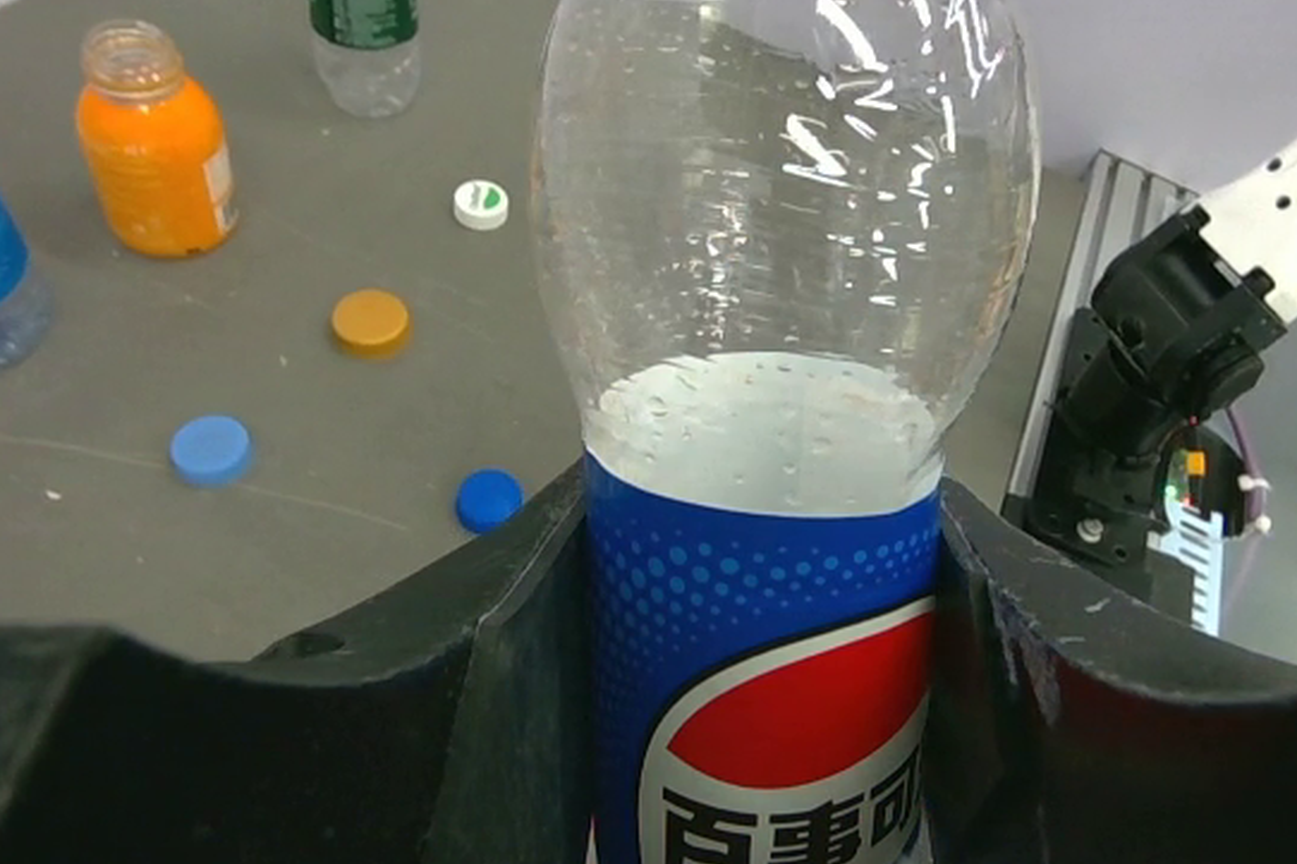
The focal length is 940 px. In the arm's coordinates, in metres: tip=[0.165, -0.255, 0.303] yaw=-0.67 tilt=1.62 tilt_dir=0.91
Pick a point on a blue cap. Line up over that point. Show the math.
Blue cap: at (209, 446)
Spot straight below the gripper: (757, 471)
Offset right in the picture ≈ -0.203 m
Offset up in the picture ≈ 0.169 m
Picture right, in the arm's axes = (cos(yaw), sin(yaw)) = (cos(-0.67), sin(-0.67)) = (0.784, -0.621)
Picture up, in the arm's axes = (-sin(yaw), cos(yaw)) = (0.621, 0.784)
Move = offset right × picture right + offset up × picture up = -0.203 × (0.784, -0.621) + 0.169 × (0.621, 0.784) = (-0.054, 0.259) m
Goal = tip + move = (0.165, -0.255) + (-0.054, 0.259) = (0.111, 0.004) m
Length of the move = √((-0.054)² + 0.259²) = 0.265 m
Lined up already (within 0.02 m)? 0.265 ≥ 0.02, so no
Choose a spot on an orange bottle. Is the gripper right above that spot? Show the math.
Orange bottle: at (151, 128)
Spot straight below the gripper: (757, 471)
Offset right in the picture ≈ -0.260 m
Offset up in the picture ≈ 0.291 m
Picture right, in the arm's axes = (cos(yaw), sin(yaw)) = (cos(-0.67), sin(-0.67)) = (0.784, -0.621)
Picture up, in the arm's axes = (-sin(yaw), cos(yaw)) = (0.621, 0.784)
Move = offset right × picture right + offset up × picture up = -0.260 × (0.784, -0.621) + 0.291 × (0.621, 0.784) = (-0.023, 0.390) m
Goal = tip + move = (0.165, -0.255) + (-0.023, 0.390) = (0.142, 0.135) m
Length of the move = √((-0.023)² + 0.390²) = 0.391 m
Lined up (within 0.02 m)? 0.391 ≥ 0.02, so no
